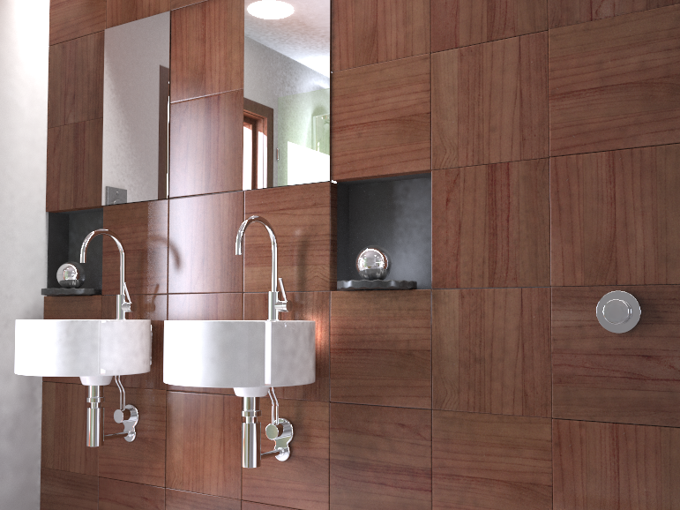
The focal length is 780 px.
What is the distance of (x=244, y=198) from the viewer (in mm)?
2431

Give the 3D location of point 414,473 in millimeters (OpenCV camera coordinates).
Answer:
(197, 582, 2073)

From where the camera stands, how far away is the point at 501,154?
201 centimetres

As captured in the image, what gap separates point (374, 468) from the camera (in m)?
2.13

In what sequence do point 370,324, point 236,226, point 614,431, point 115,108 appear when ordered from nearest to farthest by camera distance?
point 614,431 < point 370,324 < point 236,226 < point 115,108

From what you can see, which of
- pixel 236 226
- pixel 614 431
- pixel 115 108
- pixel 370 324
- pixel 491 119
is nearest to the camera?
pixel 614 431

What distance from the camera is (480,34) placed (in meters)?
2.07

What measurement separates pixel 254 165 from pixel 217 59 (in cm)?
39

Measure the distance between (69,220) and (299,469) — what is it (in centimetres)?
143

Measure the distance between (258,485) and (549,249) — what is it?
1.11 metres

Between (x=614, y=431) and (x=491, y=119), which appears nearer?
(x=614, y=431)

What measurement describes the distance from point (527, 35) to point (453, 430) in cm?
102

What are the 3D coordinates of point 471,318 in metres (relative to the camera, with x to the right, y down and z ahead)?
(0.34, 0.16, 2.02)

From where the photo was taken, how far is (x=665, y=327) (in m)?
1.78

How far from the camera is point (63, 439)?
279 cm

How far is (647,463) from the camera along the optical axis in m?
1.78

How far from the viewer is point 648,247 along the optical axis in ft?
5.95

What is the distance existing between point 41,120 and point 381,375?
1.69 meters

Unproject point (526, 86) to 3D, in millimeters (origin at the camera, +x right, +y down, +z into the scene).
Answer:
(465, -422, 1993)

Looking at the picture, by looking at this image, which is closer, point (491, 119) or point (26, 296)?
point (491, 119)

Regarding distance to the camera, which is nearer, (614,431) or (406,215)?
(614,431)

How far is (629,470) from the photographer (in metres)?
1.80

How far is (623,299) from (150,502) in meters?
1.64
